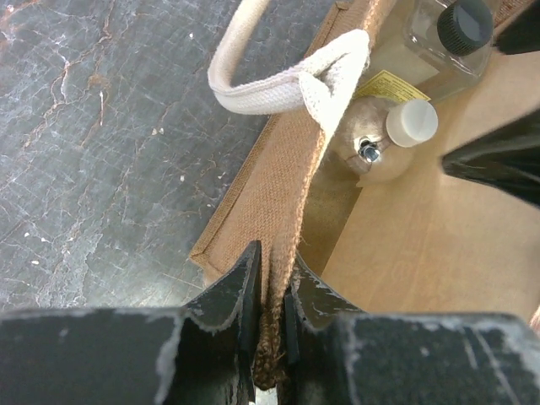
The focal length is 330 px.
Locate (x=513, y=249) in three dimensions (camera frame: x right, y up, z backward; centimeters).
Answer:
(14.5, -2.9, -19.8)

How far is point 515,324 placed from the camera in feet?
0.11

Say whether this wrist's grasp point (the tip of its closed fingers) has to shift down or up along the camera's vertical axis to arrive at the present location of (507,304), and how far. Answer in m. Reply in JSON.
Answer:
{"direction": "down", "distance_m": 0.039}

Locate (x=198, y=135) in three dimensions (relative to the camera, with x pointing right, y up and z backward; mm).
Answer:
(-79, 69, -341)

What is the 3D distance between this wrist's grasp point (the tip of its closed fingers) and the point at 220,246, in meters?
0.18

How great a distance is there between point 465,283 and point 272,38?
31.0cm

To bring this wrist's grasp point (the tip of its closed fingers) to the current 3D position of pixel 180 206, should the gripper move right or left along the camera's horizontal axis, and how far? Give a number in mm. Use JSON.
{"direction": "left", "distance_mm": 94}

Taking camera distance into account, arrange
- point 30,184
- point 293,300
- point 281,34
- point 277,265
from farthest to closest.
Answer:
point 281,34, point 30,184, point 277,265, point 293,300

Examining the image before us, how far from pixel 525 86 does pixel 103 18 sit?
14.72 inches

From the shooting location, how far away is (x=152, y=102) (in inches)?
13.00

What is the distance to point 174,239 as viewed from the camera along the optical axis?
1.082ft

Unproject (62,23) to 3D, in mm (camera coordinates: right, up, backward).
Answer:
(-203, 171, -312)

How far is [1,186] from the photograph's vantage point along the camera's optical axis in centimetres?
29.3

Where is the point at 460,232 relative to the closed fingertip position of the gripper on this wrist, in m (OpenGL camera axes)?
(0.134, -0.002, -0.083)

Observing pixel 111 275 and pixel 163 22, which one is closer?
pixel 111 275

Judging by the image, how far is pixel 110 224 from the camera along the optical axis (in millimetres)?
315

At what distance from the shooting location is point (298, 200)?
0.375ft

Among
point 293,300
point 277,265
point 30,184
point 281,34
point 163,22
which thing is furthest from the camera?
point 281,34

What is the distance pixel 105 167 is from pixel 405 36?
283 millimetres

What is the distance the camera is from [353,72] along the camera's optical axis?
0.10 meters

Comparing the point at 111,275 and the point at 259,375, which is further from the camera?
the point at 111,275

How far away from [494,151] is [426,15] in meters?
0.13

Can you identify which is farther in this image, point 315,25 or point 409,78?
point 315,25

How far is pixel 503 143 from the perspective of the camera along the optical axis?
0.14 metres

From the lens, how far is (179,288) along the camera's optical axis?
1.080 feet

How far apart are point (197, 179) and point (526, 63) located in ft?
0.96

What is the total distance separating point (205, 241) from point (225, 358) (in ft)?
0.94
